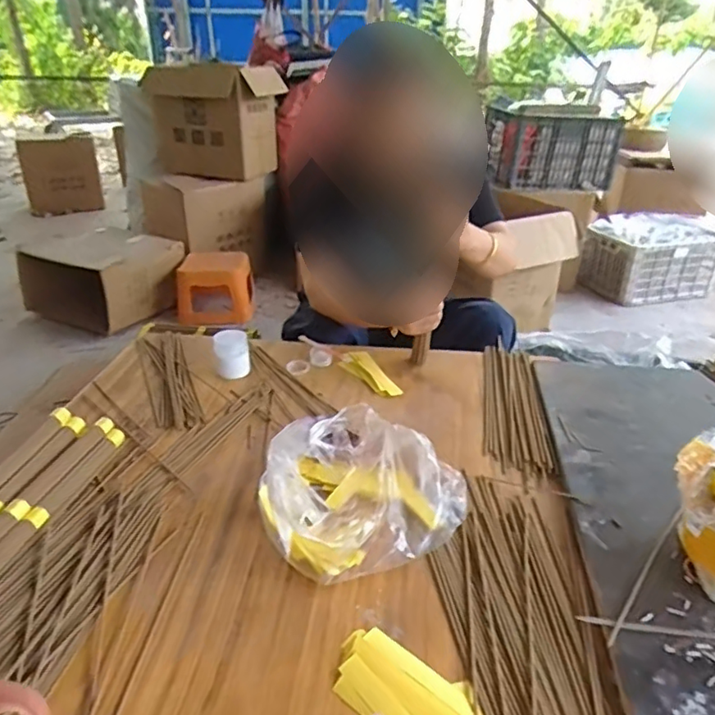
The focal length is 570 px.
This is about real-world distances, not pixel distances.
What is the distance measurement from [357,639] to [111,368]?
0.62 m

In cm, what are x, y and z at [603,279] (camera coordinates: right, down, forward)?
(96.4, -30.7, 224.6)

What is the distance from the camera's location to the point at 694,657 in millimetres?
492

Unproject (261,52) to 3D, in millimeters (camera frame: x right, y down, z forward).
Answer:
(-392, -1250, 2347)

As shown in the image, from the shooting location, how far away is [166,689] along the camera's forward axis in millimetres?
486

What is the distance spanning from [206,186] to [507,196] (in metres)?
1.13

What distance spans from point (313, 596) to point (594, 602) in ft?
0.89

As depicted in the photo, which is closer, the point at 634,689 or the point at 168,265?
the point at 634,689

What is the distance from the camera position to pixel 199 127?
7.043 ft

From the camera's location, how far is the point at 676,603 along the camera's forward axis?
542 millimetres

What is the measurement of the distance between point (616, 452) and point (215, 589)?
20.27 inches

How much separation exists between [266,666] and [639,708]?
311 mm

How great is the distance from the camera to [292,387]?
89.5 centimetres

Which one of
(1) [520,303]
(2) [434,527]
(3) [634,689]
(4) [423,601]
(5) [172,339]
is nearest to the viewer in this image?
(3) [634,689]

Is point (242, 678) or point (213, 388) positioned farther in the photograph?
point (213, 388)

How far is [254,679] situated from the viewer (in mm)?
498

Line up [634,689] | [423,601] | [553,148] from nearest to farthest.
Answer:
1. [634,689]
2. [423,601]
3. [553,148]

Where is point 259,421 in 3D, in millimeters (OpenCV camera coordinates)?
(-141, 91, 822)

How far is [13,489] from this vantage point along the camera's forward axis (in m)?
0.66

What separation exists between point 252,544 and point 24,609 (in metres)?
0.22

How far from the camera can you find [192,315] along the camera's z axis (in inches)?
79.57

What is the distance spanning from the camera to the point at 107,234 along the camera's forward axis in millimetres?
2212
